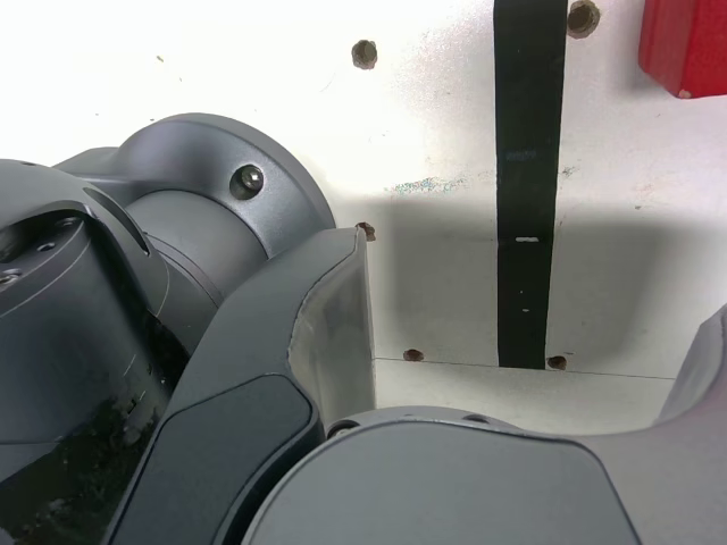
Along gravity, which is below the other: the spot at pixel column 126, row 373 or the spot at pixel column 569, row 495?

the spot at pixel column 126, row 373

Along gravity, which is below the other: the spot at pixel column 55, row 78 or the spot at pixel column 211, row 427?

the spot at pixel column 55, row 78

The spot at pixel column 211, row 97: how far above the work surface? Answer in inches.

0.0 in

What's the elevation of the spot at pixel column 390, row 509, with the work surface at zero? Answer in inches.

5.0 in

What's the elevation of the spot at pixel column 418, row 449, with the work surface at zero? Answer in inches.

4.7 in

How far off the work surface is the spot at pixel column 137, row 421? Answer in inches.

4.0 in

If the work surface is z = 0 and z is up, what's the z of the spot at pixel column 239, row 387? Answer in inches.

4.4 in

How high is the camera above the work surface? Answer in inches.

6.0 in

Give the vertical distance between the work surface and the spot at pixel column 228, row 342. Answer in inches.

4.0 in

